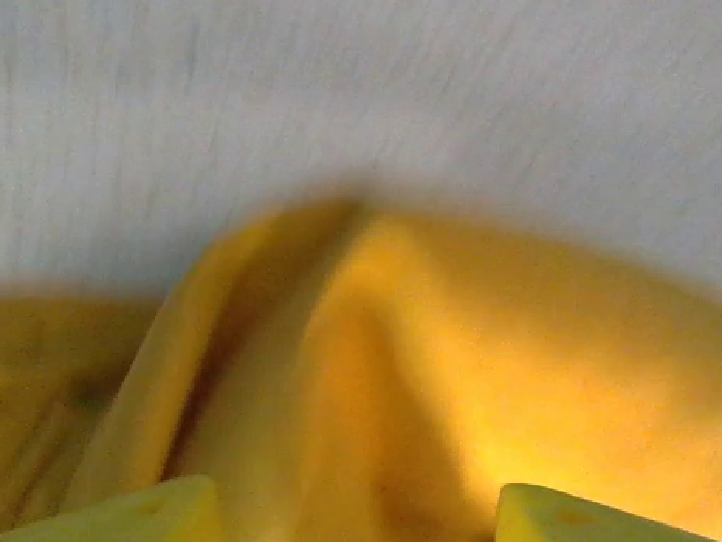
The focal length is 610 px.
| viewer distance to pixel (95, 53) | 198 millimeters |
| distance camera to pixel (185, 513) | 77 millimeters |
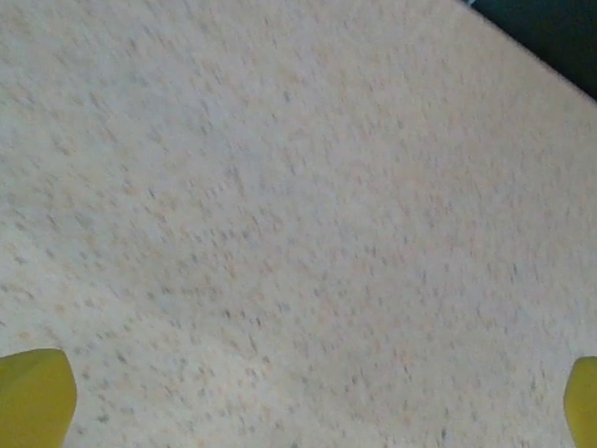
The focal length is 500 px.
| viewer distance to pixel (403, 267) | 323 millimeters |
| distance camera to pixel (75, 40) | 285 millimeters |
